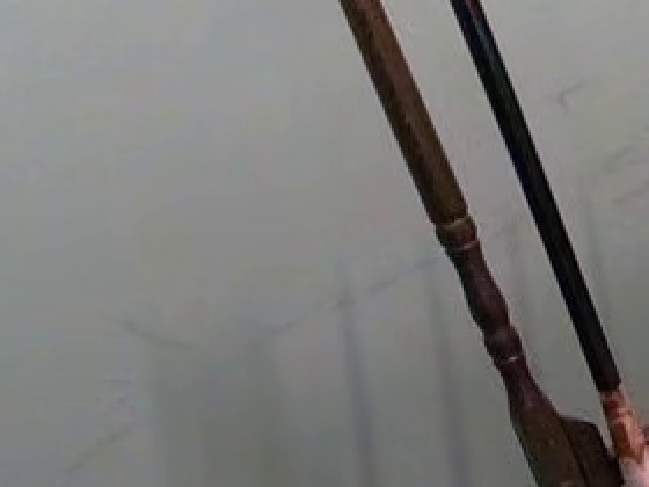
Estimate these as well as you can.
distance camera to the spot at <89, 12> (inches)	11
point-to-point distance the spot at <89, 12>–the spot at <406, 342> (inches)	6
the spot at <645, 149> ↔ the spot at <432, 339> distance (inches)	4
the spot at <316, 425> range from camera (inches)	12
